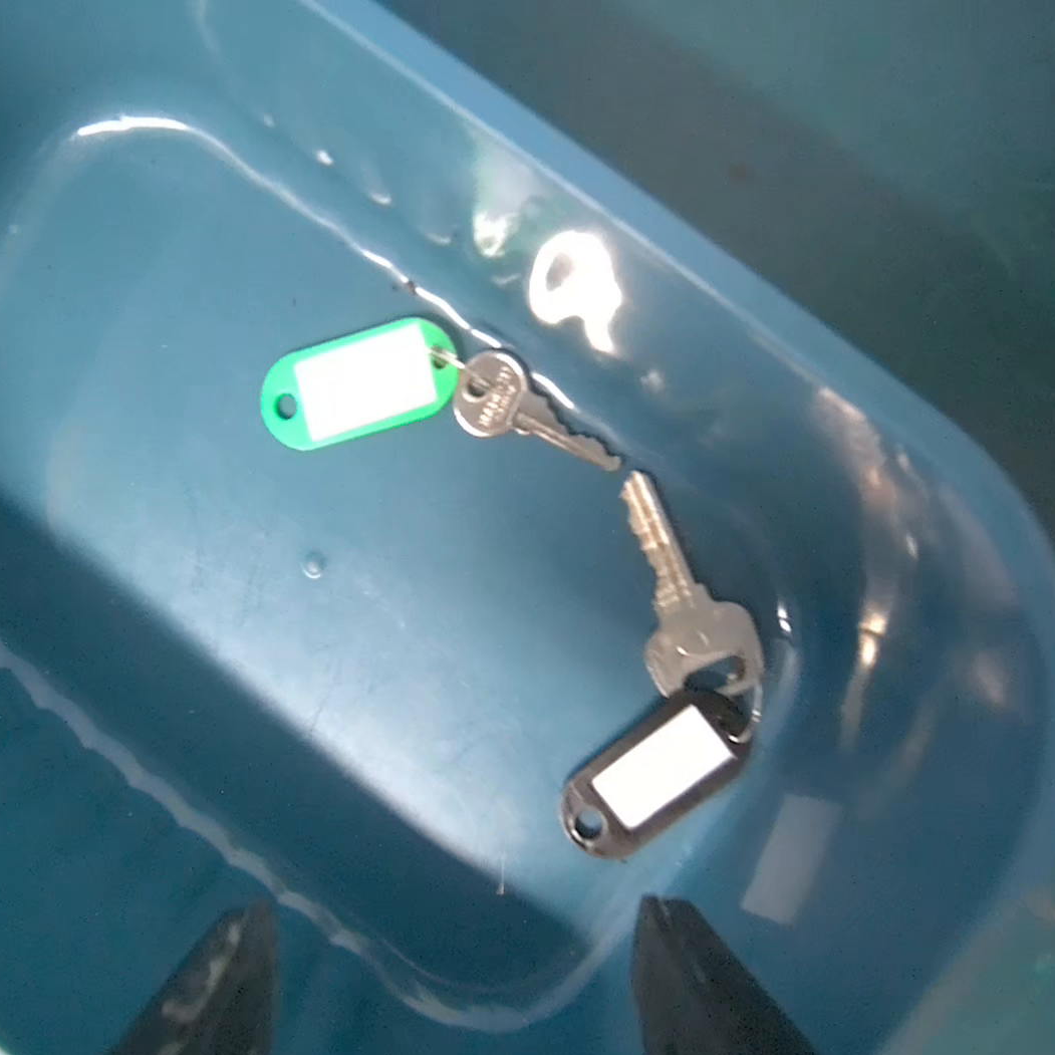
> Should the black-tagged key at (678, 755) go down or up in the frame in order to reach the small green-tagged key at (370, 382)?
Up
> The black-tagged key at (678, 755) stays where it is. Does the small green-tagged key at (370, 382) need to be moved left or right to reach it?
Right
